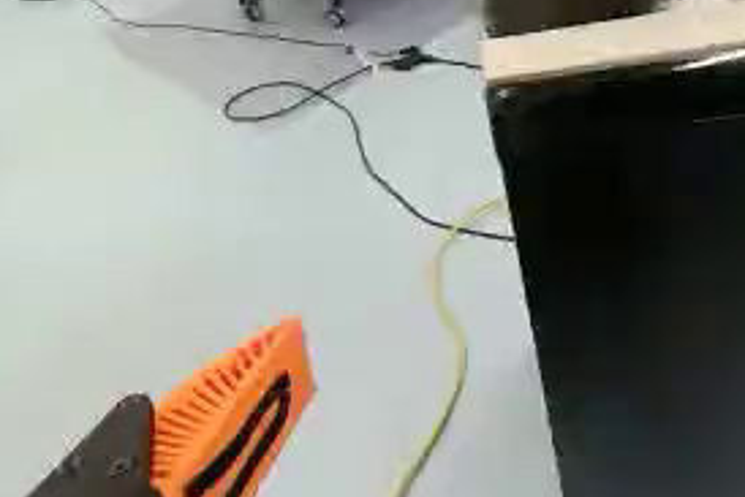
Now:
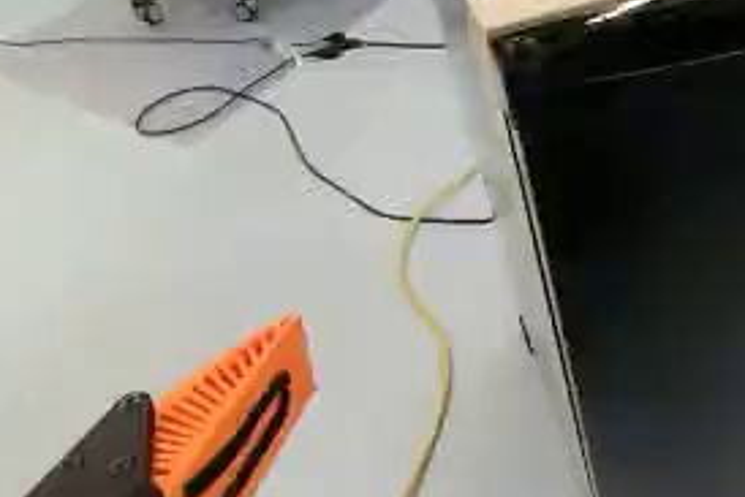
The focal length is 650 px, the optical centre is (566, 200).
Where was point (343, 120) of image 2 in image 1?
[406, 129]
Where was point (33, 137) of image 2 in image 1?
[134, 108]
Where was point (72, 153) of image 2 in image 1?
[164, 127]
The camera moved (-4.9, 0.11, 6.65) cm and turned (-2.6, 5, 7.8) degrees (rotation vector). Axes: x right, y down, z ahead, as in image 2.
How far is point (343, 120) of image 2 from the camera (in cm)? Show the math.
Same point in image 1: (406, 129)
Lens distortion: small
Corrected for the turn = (406, 129) rotated by (2.6, -5, -7.8) degrees = (333, 124)
Shift in x = 333 - 343 = -10 px
Pixels from centre = 333 - 566 = -233 px
Depth = (focal length · move right - pixels from centre · move ahead) / shift = (650 · (-4.9) - (-233) · 6.65) / (-10) = (-3185 - (-1549.45)) / (-10) = -1635.55 / (-10) = 163.6 cm
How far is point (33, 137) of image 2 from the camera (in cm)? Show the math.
Same point in image 1: (134, 108)
Lens distortion: small
Corrected for the turn = (134, 108) rotated by (2.6, -5, -7.8) degrees = (33, 139)
Shift in y = 139 - 137 = 2 px, too small to triangulate
Depth by eye ≈ 174.9 cm
